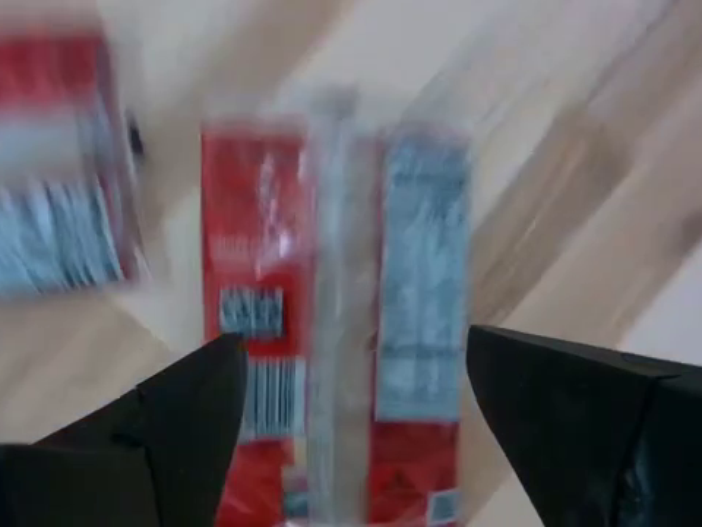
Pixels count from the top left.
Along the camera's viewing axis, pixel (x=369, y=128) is 18.4 cm out.
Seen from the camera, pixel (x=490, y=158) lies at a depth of 19.5 cm.
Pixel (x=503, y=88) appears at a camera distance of 19.6 cm.
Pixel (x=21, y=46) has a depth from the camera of 15.3 cm.
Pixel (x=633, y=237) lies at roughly 20.2 cm from the camera.
